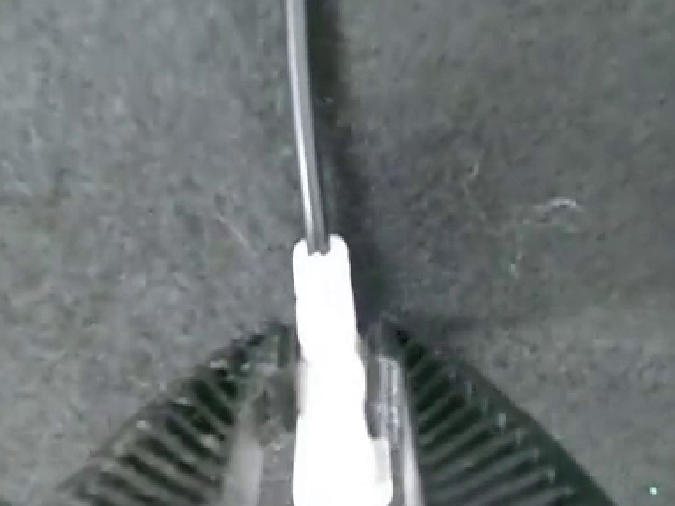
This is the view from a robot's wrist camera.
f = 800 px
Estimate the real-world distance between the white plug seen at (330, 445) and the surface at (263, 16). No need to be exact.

6 centimetres

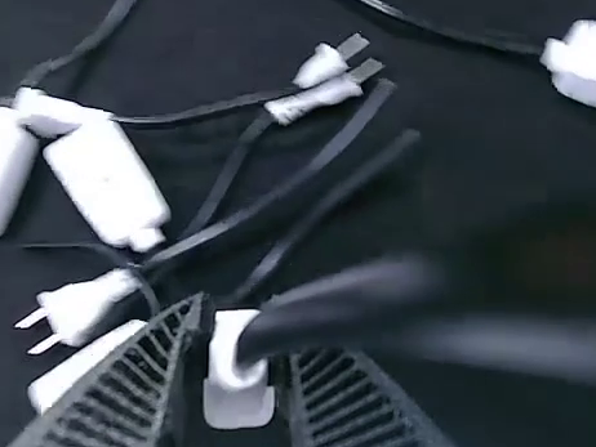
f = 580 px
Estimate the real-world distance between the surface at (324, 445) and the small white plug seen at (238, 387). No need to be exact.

3 centimetres

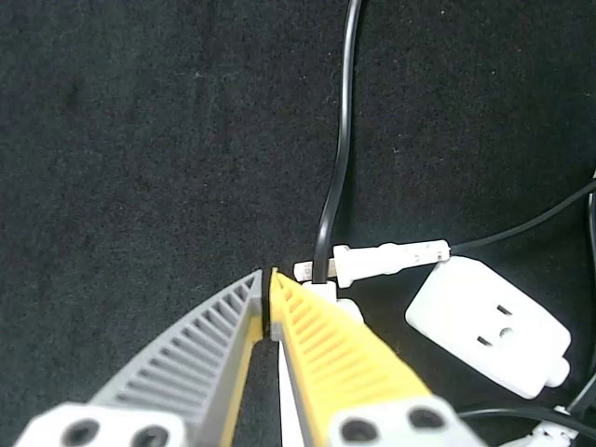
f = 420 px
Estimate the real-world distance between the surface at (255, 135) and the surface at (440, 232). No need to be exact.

8 centimetres

